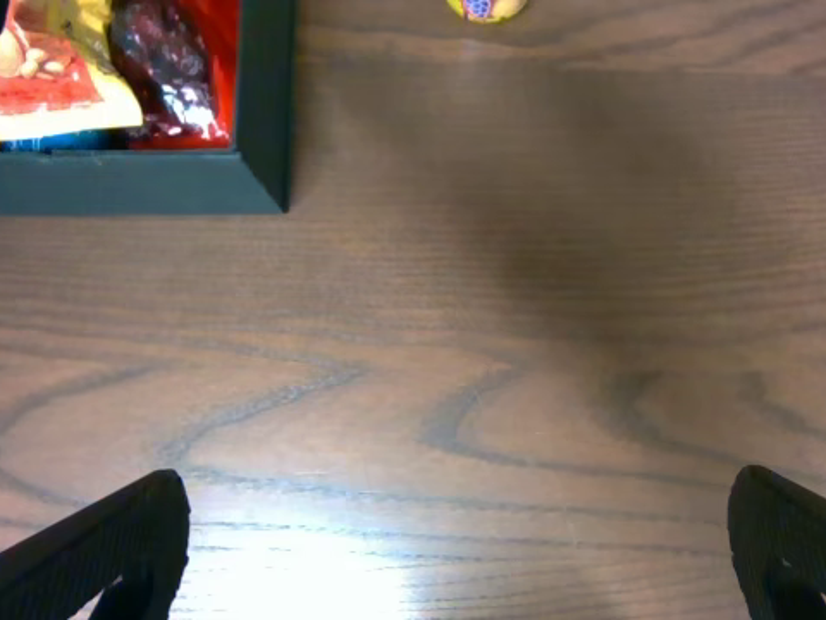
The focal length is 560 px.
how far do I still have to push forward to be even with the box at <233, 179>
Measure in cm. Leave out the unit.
18.6
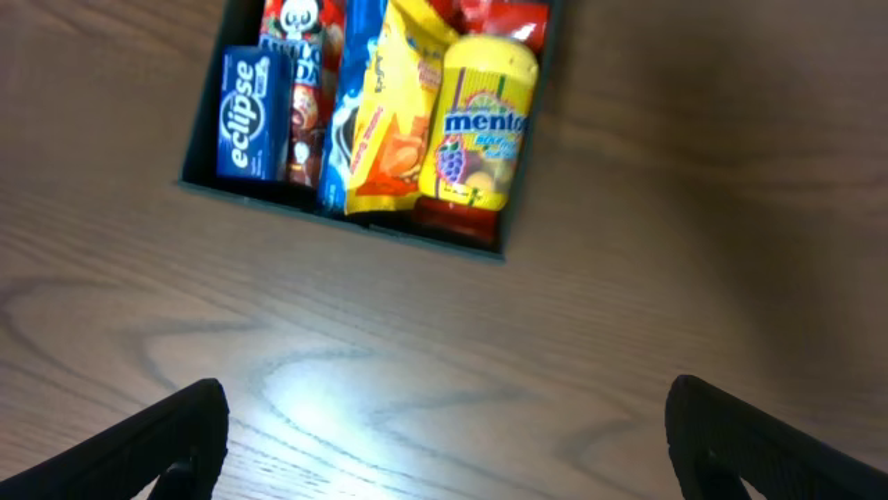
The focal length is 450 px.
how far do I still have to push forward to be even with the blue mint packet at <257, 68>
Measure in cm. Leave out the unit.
21.0
